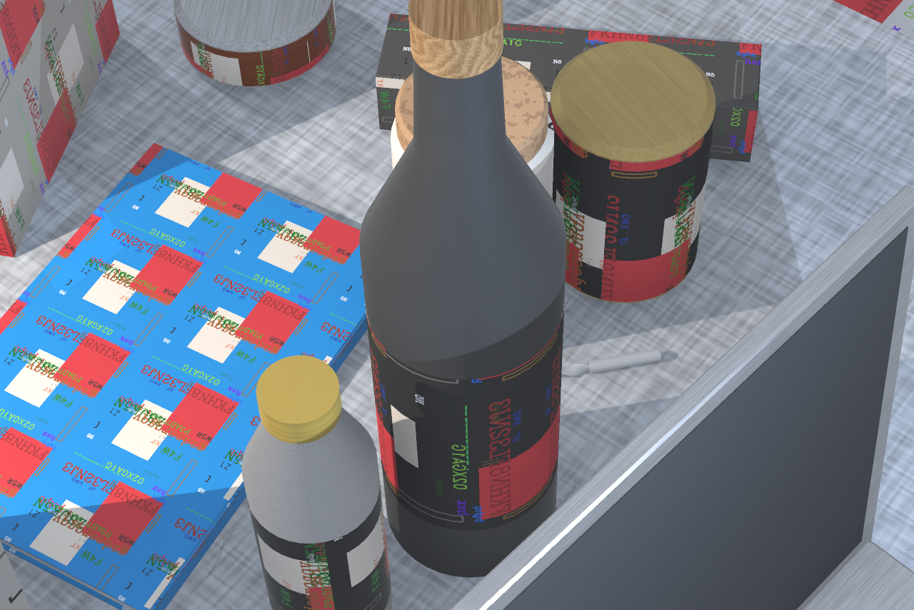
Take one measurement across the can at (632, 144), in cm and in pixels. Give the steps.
Real span ≈ 12.6 cm
Endpoints: (632, 41), (632, 302)
Span in pixels = 302 − 41 = 261 px
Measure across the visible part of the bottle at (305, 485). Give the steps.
Real span ≈ 5.1 cm
Endpoints: (246, 492), (379, 478)
Span in pixels = √((379 − 246)² + (492 − 478)²) = 134 px
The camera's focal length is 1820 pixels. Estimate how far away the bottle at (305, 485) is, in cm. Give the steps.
Distance from the camera = focal length × real span ÷ span in pixels = 1820 × 5.1 ÷ 134 = 69.3 cm
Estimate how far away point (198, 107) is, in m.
0.966
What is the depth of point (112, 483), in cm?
81.2
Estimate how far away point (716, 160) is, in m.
0.935
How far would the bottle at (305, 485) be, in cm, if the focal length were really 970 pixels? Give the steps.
Distance from the camera = focal length × real span ÷ span in pixels = 970 × 5.1 ÷ 134 = 36.9 cm
